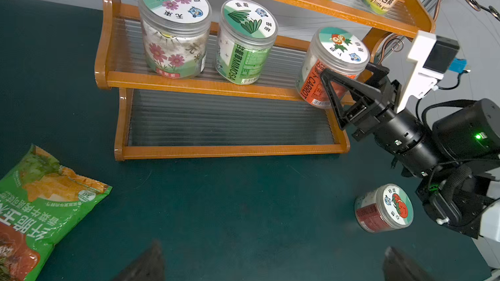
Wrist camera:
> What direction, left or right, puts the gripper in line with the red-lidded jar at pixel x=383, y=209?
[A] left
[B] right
[B]
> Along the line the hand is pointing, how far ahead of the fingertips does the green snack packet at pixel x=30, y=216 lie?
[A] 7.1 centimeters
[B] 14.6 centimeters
[B]
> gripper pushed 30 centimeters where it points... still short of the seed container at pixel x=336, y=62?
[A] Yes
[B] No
[B]
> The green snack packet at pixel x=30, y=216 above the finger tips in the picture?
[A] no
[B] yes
[B]
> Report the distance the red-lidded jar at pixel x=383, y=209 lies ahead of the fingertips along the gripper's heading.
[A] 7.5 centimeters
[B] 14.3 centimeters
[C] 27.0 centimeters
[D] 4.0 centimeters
[C]
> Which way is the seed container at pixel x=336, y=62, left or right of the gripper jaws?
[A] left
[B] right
[B]
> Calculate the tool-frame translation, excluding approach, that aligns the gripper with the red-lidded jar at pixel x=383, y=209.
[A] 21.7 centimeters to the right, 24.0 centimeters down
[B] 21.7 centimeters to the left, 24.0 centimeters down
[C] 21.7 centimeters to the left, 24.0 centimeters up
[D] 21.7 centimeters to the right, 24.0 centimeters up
[A]
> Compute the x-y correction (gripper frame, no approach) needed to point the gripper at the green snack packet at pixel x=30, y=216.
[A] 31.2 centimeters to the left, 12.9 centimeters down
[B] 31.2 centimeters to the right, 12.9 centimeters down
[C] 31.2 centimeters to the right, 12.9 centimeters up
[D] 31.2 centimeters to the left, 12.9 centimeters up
[A]
